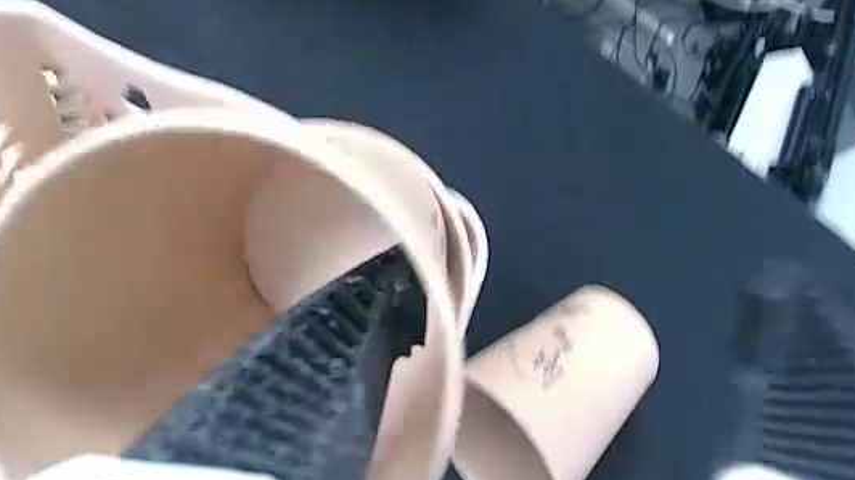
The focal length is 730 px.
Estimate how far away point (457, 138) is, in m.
0.400
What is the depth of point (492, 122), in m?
0.411
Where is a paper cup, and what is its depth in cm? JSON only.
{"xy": [556, 386], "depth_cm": 28.6}
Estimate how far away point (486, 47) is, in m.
0.430
